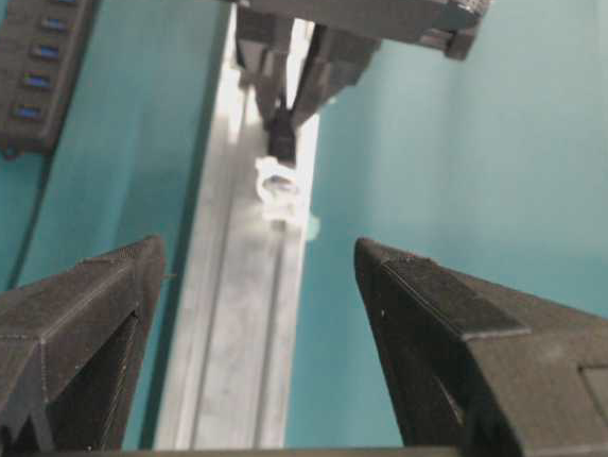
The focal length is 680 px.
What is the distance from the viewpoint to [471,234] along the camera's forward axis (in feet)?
1.326

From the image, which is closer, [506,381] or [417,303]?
[506,381]

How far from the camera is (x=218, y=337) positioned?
1.105 feet

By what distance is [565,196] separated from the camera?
424 millimetres

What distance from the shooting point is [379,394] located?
1.182 ft

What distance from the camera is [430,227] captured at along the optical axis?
402 millimetres

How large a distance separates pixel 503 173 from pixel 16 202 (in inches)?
11.42

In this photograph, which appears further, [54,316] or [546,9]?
[546,9]

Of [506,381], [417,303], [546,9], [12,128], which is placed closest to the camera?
[506,381]

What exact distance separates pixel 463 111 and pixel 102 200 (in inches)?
9.11

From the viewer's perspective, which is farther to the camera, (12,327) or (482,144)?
(482,144)

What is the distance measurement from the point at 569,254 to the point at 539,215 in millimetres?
29

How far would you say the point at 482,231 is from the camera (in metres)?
0.406

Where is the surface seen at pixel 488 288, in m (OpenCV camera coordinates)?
(0.029, 0.009, 0.108)

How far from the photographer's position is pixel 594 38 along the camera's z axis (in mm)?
476

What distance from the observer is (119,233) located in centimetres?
37.1

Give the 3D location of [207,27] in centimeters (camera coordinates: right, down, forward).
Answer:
(-6.2, -13.0, 43.2)

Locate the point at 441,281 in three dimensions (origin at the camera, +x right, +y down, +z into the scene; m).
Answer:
(0.023, 0.009, 0.114)

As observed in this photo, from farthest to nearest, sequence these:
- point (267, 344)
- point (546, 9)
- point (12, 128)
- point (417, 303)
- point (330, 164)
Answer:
point (546, 9) → point (330, 164) → point (12, 128) → point (267, 344) → point (417, 303)

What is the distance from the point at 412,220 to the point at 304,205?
0.256ft

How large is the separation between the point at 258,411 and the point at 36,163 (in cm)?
19.1

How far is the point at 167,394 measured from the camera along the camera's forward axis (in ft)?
1.062
